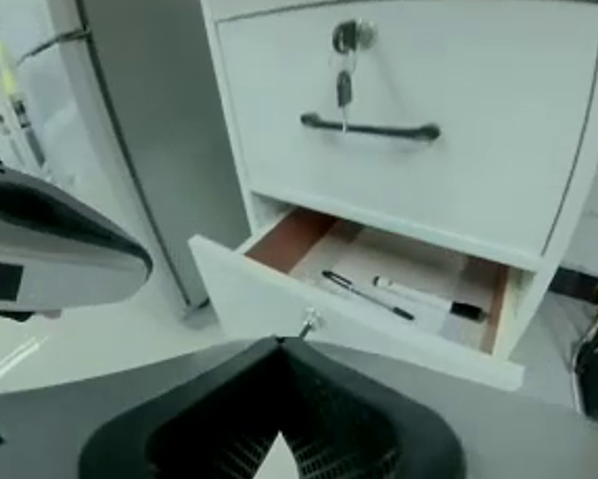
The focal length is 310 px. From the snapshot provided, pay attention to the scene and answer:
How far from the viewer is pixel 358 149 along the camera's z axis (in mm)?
250

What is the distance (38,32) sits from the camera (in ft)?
1.137

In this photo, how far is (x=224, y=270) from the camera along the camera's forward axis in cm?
31.7

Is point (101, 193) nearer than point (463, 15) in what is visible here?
No

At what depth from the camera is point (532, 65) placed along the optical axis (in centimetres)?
14.2

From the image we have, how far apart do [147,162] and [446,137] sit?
19.96 inches

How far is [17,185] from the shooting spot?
13.6cm

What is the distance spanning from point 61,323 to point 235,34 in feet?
3.158

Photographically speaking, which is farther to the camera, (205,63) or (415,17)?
(205,63)

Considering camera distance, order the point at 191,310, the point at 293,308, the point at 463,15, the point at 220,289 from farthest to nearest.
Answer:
the point at 191,310 > the point at 220,289 > the point at 293,308 > the point at 463,15

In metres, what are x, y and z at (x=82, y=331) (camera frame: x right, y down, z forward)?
(-0.598, 0.277, 0.782)

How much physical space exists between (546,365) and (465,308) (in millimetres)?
288

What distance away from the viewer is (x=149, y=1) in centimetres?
41.3

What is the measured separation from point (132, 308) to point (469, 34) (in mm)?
947

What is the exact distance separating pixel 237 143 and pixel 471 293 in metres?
0.360

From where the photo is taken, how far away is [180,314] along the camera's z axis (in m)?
0.735

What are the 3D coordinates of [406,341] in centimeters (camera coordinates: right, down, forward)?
(7.4, 7.1, 21.4)

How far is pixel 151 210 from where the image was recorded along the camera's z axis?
575 mm

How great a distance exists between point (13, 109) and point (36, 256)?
1053 millimetres

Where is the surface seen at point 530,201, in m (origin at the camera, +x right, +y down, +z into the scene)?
(0.159, -0.021, 0.193)

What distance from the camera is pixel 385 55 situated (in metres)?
0.188

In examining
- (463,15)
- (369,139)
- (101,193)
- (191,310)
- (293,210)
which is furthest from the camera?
(191,310)

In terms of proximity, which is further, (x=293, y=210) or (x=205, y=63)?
(x=205, y=63)
